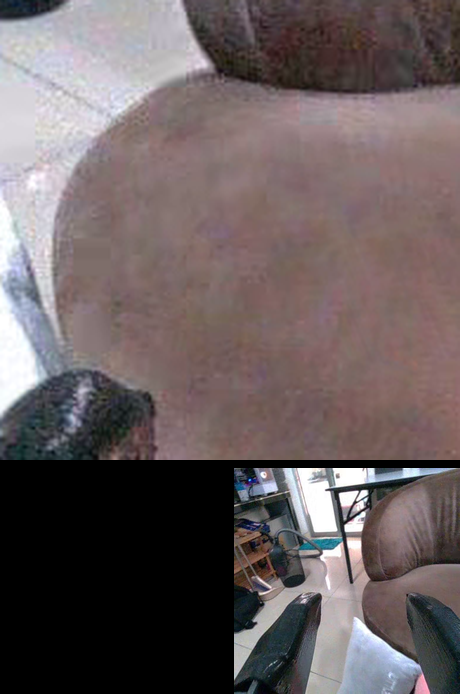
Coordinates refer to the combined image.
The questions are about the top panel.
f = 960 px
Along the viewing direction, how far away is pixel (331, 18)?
71.1 cm or so.
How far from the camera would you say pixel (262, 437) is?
Looks like 45.7 cm.
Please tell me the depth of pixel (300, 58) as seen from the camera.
Roughly 72.5 cm.
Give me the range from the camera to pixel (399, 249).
I'd estimate 53.5 cm.
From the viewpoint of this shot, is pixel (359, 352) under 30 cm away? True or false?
false
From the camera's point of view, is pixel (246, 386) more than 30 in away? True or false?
false
